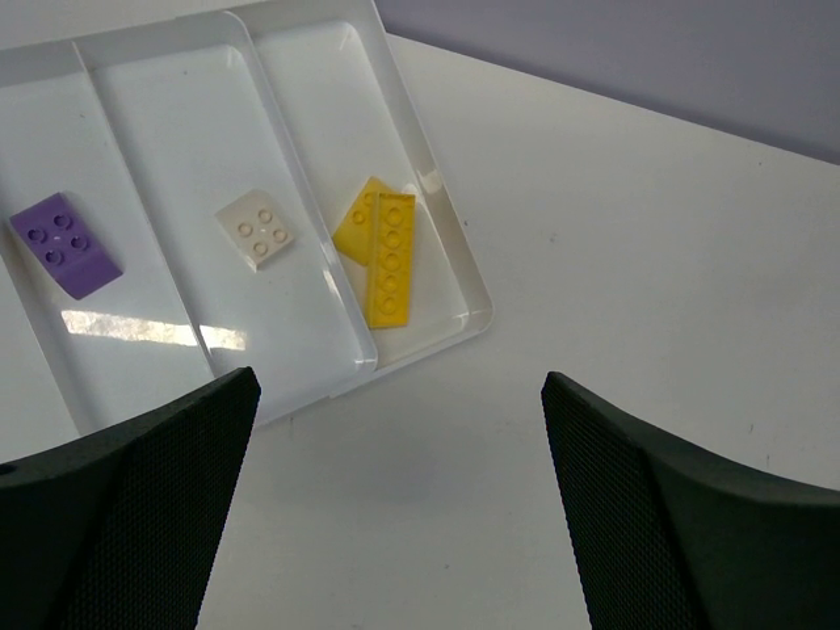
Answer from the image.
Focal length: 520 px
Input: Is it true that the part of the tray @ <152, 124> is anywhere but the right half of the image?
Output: yes
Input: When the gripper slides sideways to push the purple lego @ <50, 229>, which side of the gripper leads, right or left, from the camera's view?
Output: left
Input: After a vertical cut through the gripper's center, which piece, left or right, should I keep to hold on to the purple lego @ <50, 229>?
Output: left
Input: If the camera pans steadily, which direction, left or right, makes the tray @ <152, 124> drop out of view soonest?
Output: right
